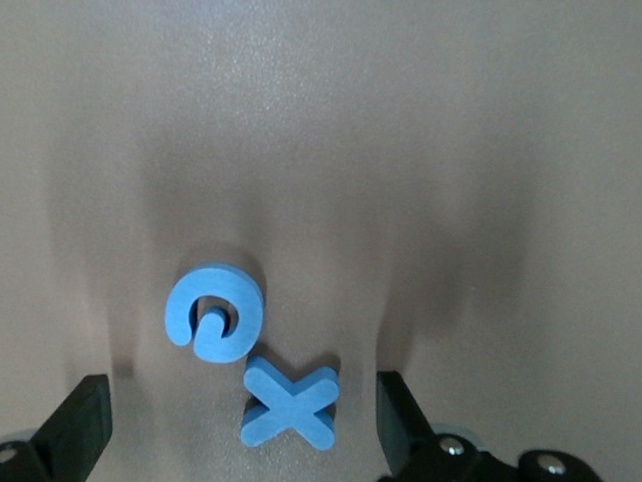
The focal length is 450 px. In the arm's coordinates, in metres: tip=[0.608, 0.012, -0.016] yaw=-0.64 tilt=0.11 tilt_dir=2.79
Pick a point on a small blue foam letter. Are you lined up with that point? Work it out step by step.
Small blue foam letter: pixel (218, 344)
Where the gripper would land: (243, 379)
Error right in the picture ≈ -0.006 m
Error up in the picture ≈ 0.020 m
Picture right, in the arm's axes = (cos(yaw), sin(yaw)) = (cos(-0.64), sin(-0.64)) = (0.802, -0.597)
Picture up, in the arm's axes = (-sin(yaw), cos(yaw)) = (0.597, 0.802)
Move = error right × picture right + error up × picture up = -0.006 × (0.802, -0.597) + 0.020 × (0.597, 0.802) = (0.007, 0.020) m
Goal = tip + move = (0.608, 0.012) + (0.007, 0.020) = (0.615, 0.032) m
Distance to move = √(0.007² + 0.020²) = 0.021 m
Lined up (within 0.02 m)? 0.021 ≥ 0.02, so no
